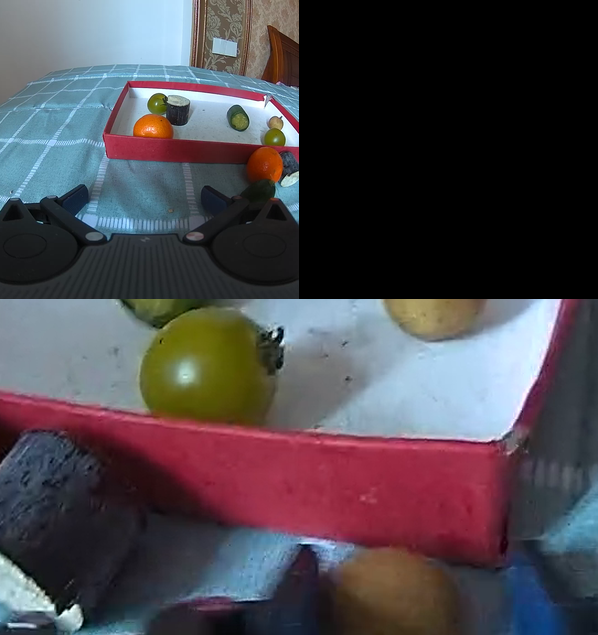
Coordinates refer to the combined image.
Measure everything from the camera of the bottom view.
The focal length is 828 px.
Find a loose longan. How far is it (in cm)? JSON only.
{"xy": [395, 611], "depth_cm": 13.9}
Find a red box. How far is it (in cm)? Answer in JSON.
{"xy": [382, 479], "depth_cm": 15.9}
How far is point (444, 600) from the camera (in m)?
0.143
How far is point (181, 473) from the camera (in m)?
0.169
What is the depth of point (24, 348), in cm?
24.2
